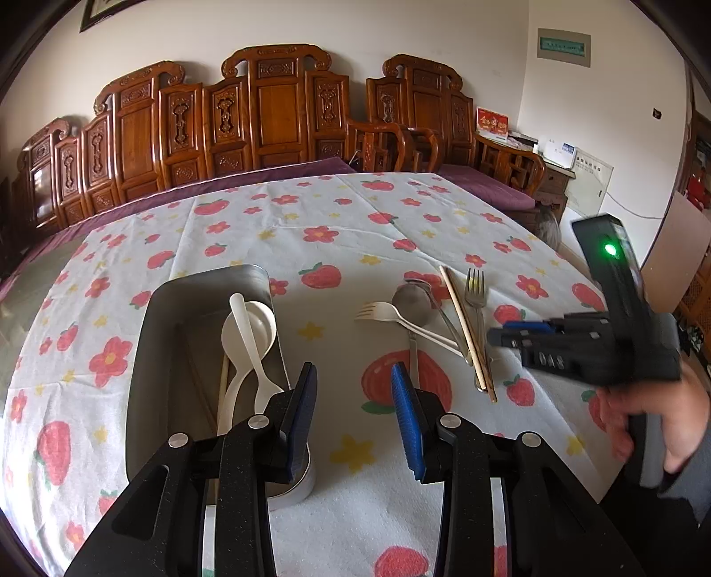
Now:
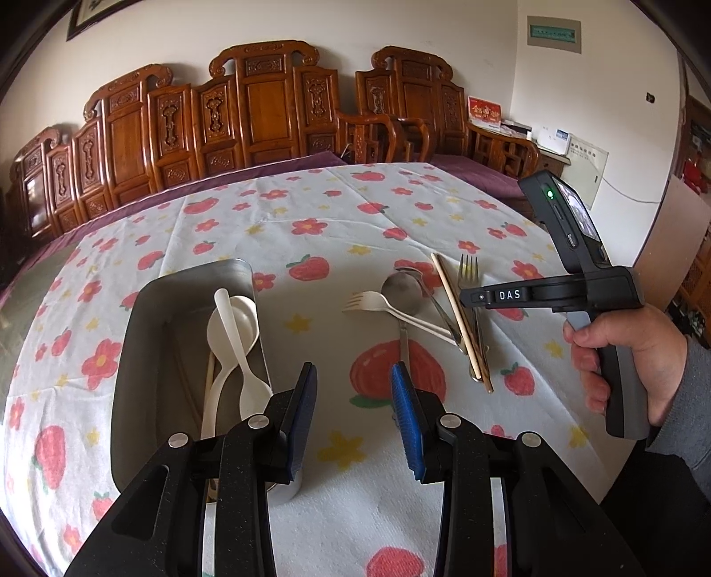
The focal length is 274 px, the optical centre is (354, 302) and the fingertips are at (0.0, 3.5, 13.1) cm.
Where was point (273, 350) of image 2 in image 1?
[286, 356]
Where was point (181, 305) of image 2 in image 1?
[193, 308]
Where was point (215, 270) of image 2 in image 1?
[230, 275]
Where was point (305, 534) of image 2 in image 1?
[316, 533]
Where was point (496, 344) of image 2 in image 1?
[500, 356]
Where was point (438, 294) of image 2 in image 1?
[445, 306]
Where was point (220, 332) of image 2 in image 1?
[235, 337]
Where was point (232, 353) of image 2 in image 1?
[247, 358]
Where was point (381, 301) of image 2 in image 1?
[392, 312]
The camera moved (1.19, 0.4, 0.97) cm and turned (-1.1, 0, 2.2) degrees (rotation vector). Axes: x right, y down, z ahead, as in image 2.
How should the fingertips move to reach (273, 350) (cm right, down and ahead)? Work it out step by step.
Same point in image 1: (286, 356)
Lens distortion: too large to triangulate
Depth ≈ 23.3 cm
Right of the camera ≈ -7.3 cm
Down from the camera ≈ 4.3 cm
From the fingertips = (right, down, depth) - fingertips = (-7.3, 4.3, 23.3) - (0.0, 3.5, 13.1) = (-7.3, 0.8, 10.2) cm
Between the fingers? no
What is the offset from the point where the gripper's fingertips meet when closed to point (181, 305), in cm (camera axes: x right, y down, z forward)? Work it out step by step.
Same point in image 1: (193, 308)
Lens distortion: too large to triangulate
Depth ≈ 24.2 cm
Right of the camera ≈ -18.0 cm
Down from the camera ≈ 0.4 cm
From the fingertips = (right, down, depth) - fingertips = (-18.0, 0.4, 24.2) - (0.0, 3.5, 13.1) = (-18.0, -3.1, 11.1) cm
Between the fingers? no
